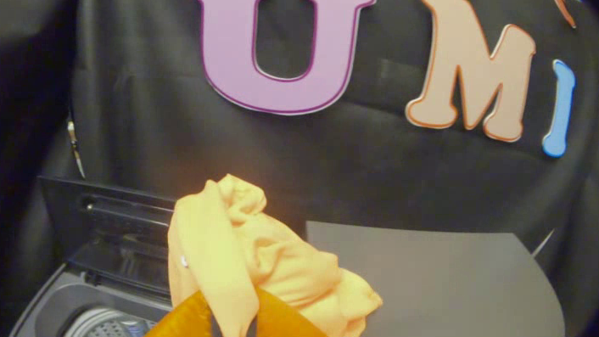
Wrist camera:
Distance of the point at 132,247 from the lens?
About 12.9 inches
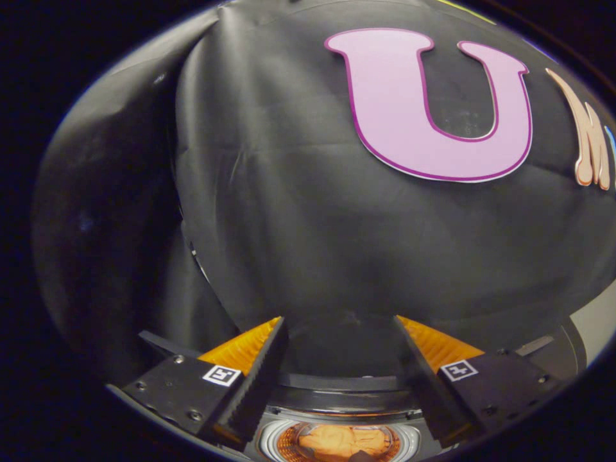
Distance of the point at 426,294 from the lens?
About 11.5 inches
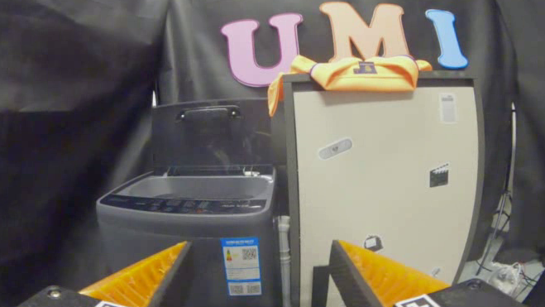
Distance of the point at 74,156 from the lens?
About 21.9 inches
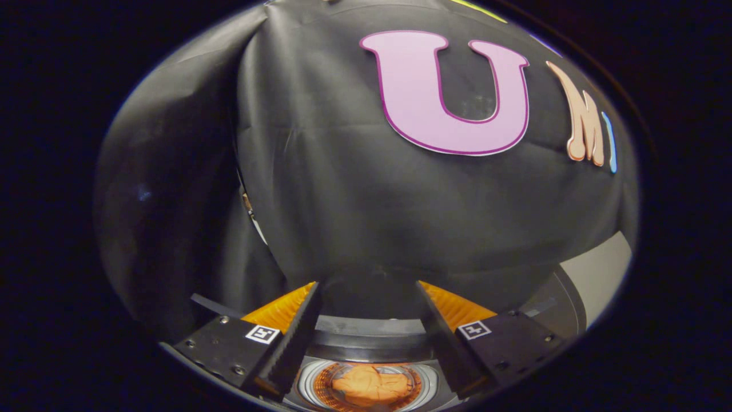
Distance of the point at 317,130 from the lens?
About 10.1 inches
